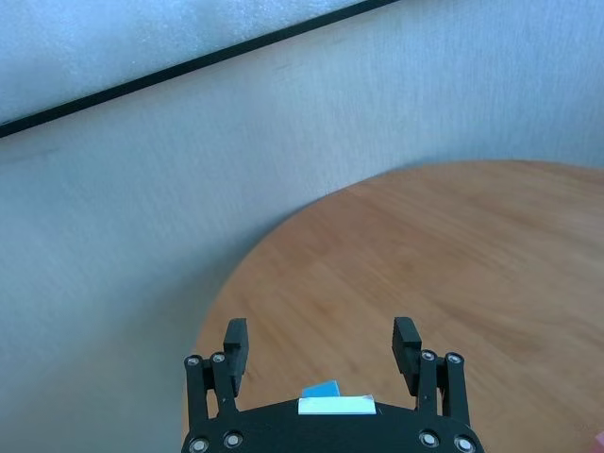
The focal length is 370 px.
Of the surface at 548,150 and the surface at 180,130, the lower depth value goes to the surface at 180,130.
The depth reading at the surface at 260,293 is 45.5 centimeters.
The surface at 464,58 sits 53.3 centimeters from the camera.
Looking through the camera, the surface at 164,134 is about 46.5 centimeters away.
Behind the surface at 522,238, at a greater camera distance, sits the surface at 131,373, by 25.1 centimeters.
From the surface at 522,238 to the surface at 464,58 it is 28.4 centimeters.
